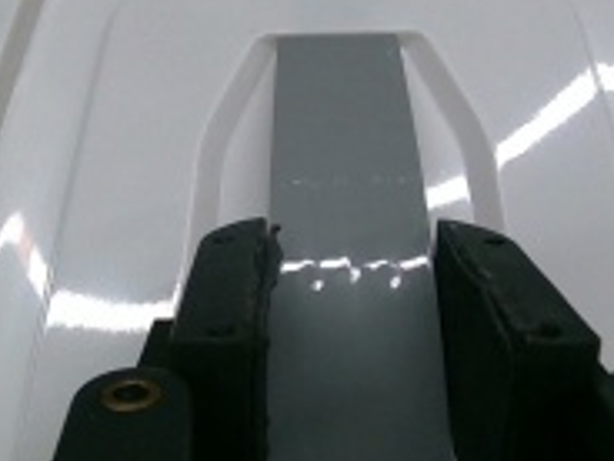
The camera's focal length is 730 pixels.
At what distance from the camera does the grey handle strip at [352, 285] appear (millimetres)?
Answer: Around 113 mm
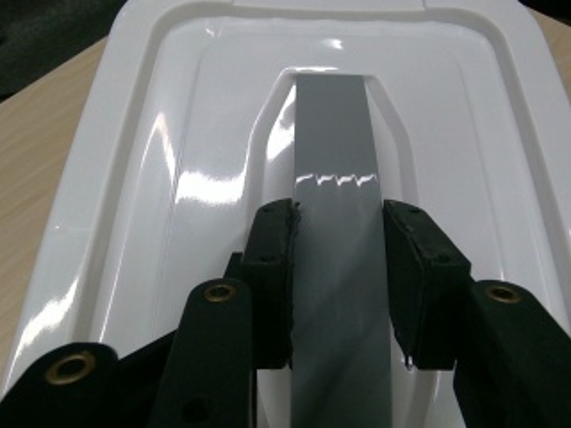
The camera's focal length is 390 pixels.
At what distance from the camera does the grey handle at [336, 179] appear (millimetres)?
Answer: Around 104 mm
